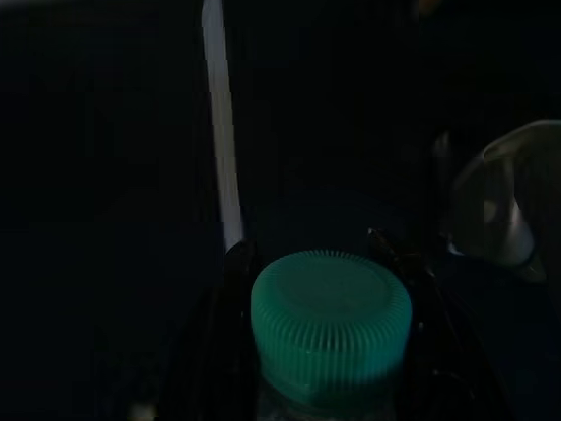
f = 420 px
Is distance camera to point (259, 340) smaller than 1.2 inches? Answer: No
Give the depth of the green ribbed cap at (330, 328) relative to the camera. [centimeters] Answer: 6.3 centimeters
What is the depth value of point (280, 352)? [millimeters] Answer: 64 millimeters
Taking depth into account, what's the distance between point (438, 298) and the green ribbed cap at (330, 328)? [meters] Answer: 0.025 meters
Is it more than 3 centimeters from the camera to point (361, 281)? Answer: Yes
